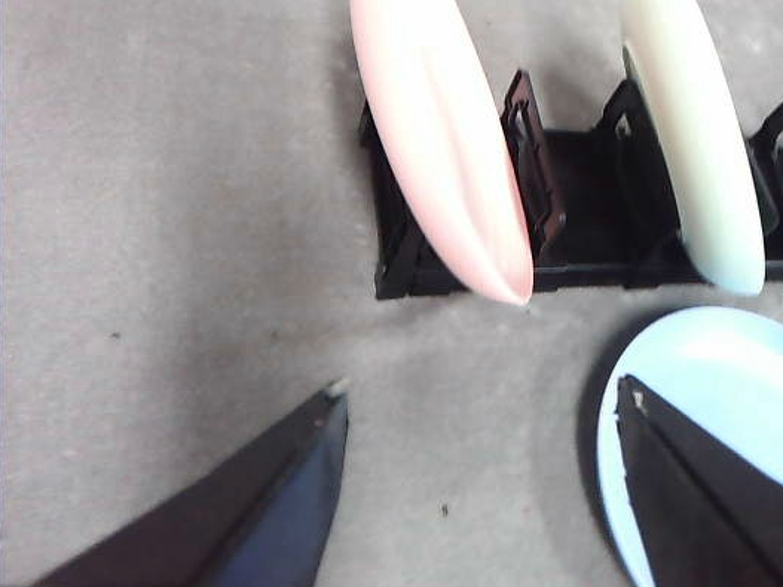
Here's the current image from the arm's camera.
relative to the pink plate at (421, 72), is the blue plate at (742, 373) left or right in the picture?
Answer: right
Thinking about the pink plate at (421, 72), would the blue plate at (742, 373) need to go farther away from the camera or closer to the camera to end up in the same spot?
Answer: closer
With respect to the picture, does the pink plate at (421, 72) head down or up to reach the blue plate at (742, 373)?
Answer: down
